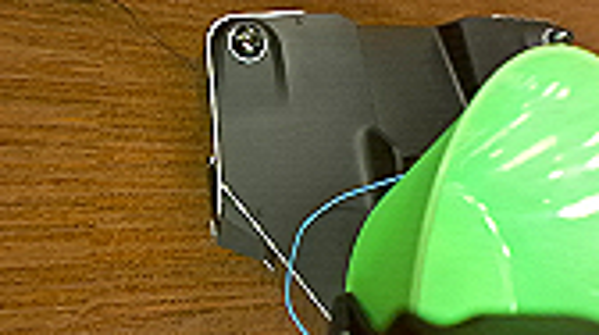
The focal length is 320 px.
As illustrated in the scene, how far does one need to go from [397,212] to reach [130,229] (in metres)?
0.672

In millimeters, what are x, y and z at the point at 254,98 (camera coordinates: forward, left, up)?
(439, 60, 95)

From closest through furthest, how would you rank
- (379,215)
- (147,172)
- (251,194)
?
(379,215)
(251,194)
(147,172)

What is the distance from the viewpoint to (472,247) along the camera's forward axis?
178 mm

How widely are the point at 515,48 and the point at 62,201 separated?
914 mm

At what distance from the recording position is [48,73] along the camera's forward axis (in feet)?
2.195

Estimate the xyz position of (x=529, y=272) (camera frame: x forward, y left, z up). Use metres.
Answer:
(0.173, -0.123, -0.056)

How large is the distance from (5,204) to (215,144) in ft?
1.659

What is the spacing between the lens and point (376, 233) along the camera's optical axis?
14.6 centimetres

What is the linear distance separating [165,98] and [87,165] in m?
0.209

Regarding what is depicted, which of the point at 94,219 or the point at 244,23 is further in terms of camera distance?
the point at 94,219

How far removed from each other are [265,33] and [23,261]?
0.636 m

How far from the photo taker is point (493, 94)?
14.8 cm

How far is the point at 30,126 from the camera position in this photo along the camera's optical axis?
625 mm

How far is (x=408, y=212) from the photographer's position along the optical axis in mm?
125

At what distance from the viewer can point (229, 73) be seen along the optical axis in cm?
44.0

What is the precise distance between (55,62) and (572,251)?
2.869 ft

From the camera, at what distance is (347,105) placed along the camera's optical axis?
18.25 inches

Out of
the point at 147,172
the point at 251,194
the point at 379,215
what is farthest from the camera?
the point at 147,172

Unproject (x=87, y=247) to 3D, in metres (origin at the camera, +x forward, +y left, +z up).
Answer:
(0.653, 0.429, -0.162)

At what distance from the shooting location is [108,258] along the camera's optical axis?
0.655 meters

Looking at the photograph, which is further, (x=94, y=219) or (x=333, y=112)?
(x=94, y=219)
